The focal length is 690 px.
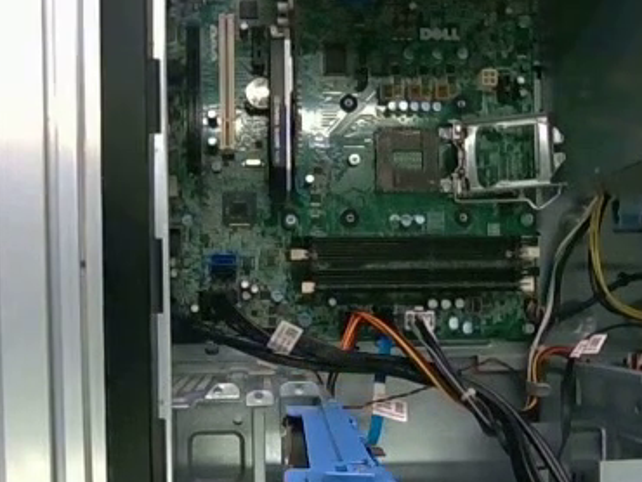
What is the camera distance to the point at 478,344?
461mm

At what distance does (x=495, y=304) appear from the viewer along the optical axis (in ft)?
1.50

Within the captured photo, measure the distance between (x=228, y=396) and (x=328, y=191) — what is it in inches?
7.52

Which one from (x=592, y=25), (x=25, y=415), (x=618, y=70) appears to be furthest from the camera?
(x=25, y=415)

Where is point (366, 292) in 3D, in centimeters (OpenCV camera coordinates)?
(2.9, 3.3, 44.2)

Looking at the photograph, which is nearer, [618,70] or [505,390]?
[618,70]

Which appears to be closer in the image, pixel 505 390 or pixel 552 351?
pixel 552 351

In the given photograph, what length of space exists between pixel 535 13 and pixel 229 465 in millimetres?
363

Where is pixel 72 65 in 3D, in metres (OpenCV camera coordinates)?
(-0.166, -0.116, 0.465)

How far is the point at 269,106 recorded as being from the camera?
0.43m

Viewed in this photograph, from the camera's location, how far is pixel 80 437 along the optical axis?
437mm

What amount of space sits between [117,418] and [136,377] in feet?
0.06

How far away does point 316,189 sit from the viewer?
0.45m

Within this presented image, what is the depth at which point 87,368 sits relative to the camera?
1.460 ft

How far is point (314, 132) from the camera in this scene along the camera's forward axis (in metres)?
0.46

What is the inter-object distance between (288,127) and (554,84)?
0.18 m

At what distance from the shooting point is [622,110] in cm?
37.7

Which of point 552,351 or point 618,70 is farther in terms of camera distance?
point 552,351

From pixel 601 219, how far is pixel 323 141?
0.610 feet

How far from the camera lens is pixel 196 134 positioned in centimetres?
44.5

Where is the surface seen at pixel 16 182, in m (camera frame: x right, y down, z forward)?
(-0.202, -0.038, 0.454)

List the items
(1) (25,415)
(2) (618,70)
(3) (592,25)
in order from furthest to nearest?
(1) (25,415) > (3) (592,25) > (2) (618,70)

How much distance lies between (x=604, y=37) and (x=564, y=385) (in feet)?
0.64
